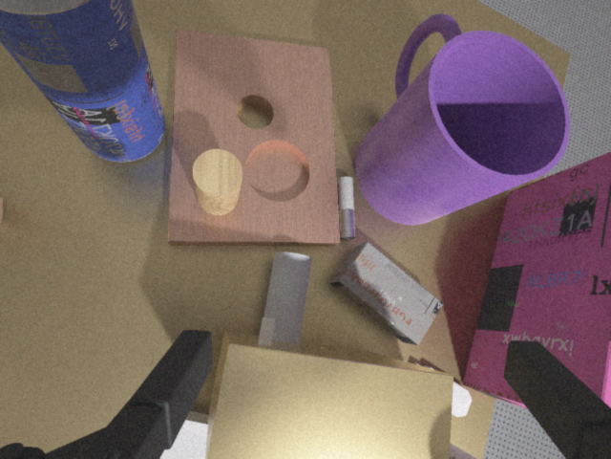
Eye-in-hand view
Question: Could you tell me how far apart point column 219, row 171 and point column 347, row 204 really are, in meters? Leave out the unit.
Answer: 0.099

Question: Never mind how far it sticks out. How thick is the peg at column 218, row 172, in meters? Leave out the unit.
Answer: 0.026

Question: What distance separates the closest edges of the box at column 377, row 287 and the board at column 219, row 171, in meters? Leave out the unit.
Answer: 0.012

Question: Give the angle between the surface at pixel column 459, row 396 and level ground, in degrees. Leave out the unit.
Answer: 0

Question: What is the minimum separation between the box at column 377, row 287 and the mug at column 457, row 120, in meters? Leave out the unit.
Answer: 0.032

